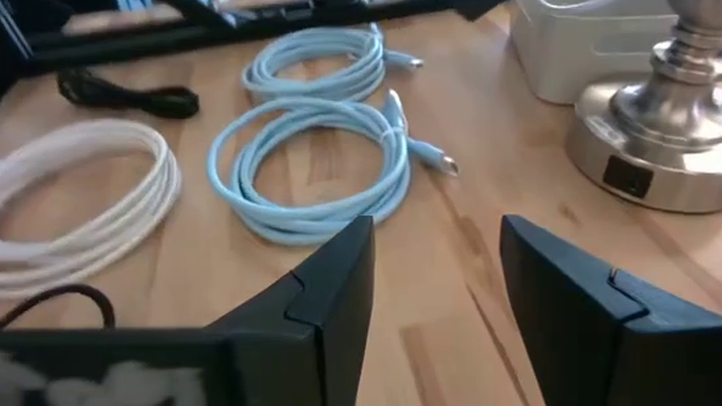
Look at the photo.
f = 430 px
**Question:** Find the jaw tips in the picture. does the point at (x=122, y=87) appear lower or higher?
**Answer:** Higher.

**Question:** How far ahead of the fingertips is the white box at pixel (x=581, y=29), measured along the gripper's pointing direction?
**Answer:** Roughly 9.5 in.

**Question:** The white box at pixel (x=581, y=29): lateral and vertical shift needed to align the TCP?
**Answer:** 4.7 in right, then 1.5 in up.

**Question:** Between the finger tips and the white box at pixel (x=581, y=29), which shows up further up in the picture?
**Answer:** The white box at pixel (x=581, y=29).

